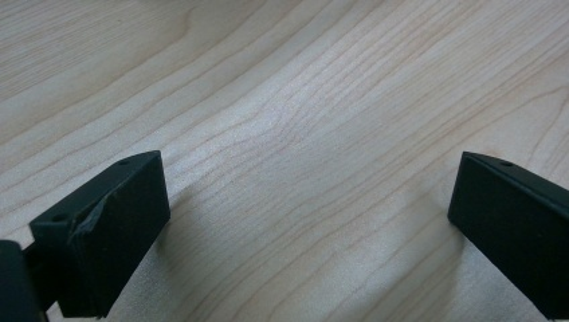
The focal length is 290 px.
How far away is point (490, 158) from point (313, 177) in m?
0.052

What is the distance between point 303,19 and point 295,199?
8.9 centimetres

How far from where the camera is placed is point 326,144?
0.109m

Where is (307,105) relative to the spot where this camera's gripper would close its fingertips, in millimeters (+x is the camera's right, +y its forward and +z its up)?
(0, 3, 30)

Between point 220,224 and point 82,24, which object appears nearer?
point 220,224

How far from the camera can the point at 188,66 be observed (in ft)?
0.410

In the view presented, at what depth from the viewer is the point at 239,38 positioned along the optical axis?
13.3 centimetres

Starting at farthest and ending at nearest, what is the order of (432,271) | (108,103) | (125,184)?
1. (108,103)
2. (432,271)
3. (125,184)

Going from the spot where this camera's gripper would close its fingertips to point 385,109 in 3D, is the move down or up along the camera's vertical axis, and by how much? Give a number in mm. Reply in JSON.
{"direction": "up", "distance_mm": 28}

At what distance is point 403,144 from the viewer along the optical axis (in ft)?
0.360

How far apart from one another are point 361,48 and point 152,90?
0.302ft

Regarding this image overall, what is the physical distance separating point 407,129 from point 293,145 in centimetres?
4.5

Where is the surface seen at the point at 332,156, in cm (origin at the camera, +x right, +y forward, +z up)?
(1.7, 10.7, 0.2)

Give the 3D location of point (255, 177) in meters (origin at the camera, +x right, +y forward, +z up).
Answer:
(-0.010, 0.103, -0.006)

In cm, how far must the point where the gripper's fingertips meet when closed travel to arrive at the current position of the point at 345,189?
1.7

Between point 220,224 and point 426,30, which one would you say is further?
point 426,30

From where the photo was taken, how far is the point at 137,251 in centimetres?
7.2

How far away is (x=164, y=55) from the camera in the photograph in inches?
5.03

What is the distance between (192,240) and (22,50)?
119 millimetres

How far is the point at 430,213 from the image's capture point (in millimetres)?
98

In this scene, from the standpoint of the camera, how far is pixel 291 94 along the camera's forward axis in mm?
119

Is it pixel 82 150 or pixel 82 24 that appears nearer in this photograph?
pixel 82 150

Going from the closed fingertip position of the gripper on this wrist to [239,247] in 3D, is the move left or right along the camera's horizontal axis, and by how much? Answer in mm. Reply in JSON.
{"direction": "left", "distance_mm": 24}

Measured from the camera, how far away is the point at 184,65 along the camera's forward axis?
0.125m

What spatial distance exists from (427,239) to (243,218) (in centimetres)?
6.1

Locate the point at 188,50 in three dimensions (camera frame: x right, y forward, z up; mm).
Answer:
(-43, 129, 49)

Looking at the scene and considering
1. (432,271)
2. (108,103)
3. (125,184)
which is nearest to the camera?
(125,184)
